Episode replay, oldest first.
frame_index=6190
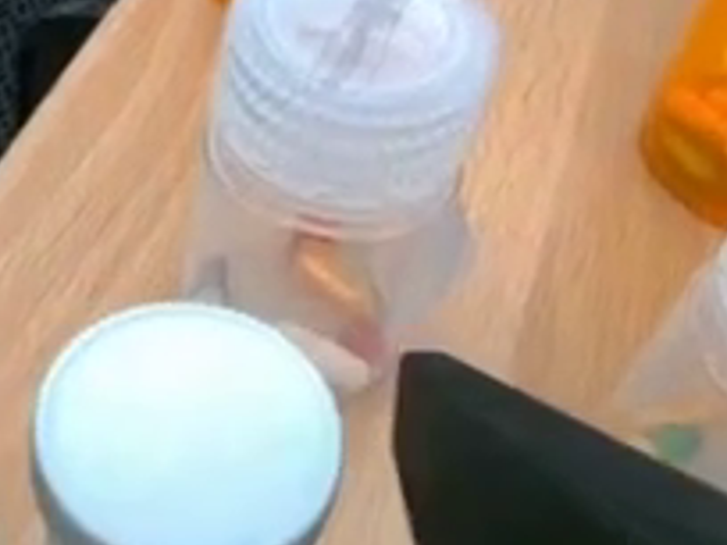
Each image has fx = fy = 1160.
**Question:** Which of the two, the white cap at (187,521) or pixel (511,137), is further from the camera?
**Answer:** Farther: pixel (511,137)

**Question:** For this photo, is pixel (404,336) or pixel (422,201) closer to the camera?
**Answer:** The closer one is pixel (422,201).

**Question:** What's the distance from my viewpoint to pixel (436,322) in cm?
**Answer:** It's roughly 18.4 cm from the lens.

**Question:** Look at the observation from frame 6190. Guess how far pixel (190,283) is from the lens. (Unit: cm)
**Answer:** I'd say 17.3 cm.

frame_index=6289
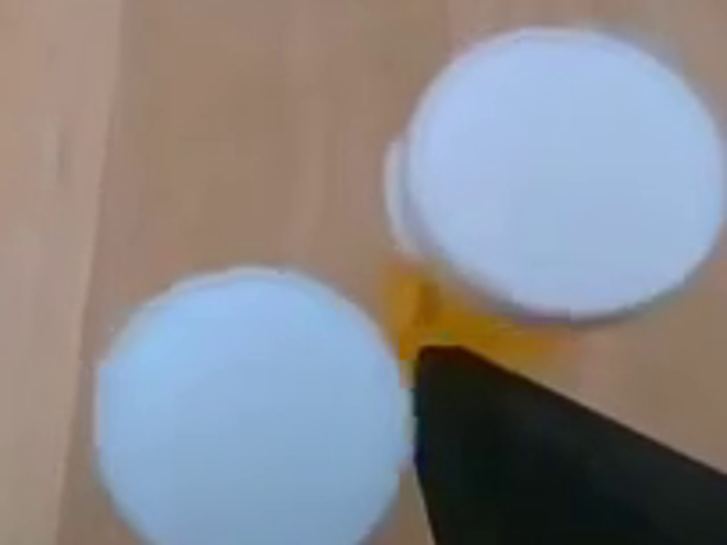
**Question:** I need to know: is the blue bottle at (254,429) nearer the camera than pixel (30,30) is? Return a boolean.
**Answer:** True

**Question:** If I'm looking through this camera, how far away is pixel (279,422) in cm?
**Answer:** That's 9.4 cm.

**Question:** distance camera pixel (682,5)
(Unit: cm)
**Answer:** I'd estimate 17.6 cm.

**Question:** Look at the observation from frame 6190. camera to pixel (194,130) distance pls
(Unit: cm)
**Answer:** The depth is 19.9 cm.

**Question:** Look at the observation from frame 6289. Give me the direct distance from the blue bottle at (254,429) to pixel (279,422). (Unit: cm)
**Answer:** Straight line: 0.2 cm.

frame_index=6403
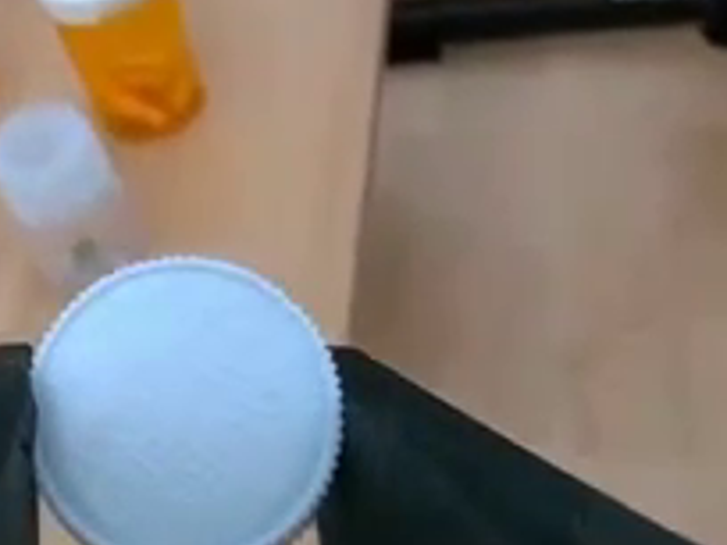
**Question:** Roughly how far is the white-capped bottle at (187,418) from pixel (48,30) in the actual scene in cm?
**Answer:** The distance is about 37.2 cm.

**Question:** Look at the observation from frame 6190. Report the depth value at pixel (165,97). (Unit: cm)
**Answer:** That's 20.3 cm.

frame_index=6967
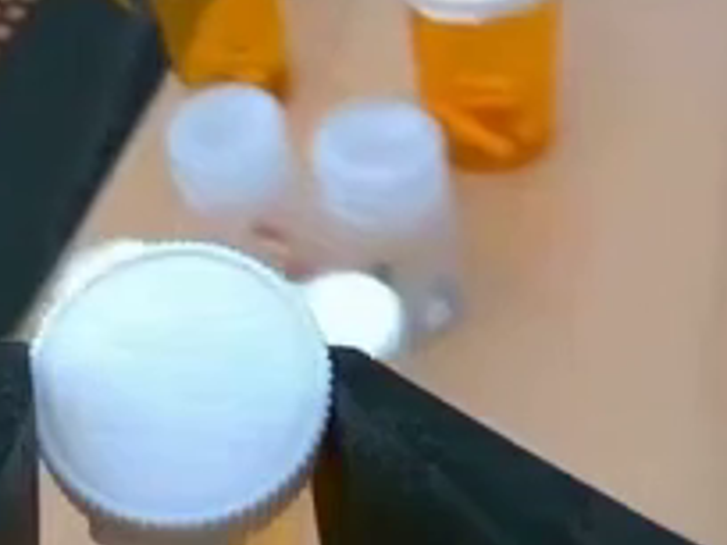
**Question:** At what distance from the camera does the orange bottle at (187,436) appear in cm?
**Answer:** It's 9.4 cm away.

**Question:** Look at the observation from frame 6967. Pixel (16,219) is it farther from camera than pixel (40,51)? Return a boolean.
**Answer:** False

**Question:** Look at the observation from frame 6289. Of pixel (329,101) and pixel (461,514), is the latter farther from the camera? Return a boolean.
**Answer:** False

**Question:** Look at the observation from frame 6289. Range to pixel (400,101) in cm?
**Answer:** It's roughly 16.9 cm from the lens.

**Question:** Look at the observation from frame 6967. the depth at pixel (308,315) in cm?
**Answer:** 9.9 cm, roughly.

